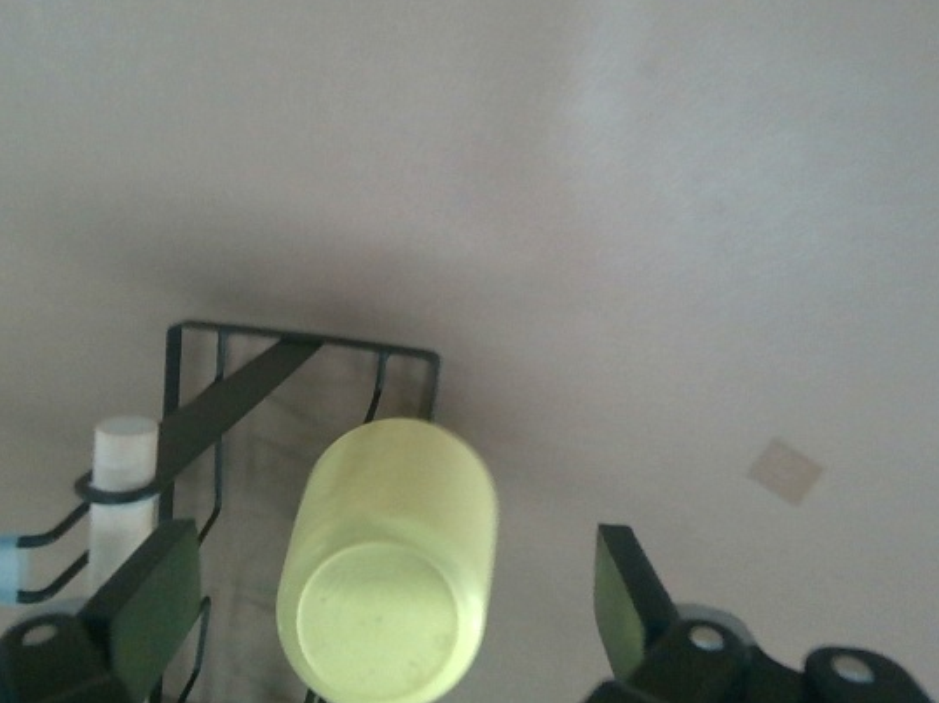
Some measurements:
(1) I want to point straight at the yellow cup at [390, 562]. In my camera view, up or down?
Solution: down
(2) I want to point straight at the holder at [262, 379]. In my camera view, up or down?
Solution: up
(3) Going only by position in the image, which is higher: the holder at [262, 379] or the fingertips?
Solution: the holder at [262, 379]
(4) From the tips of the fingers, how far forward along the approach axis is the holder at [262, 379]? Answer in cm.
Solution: 11.9
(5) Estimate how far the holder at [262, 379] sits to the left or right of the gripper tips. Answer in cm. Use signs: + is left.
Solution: +6.6
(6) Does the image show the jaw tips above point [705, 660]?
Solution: yes
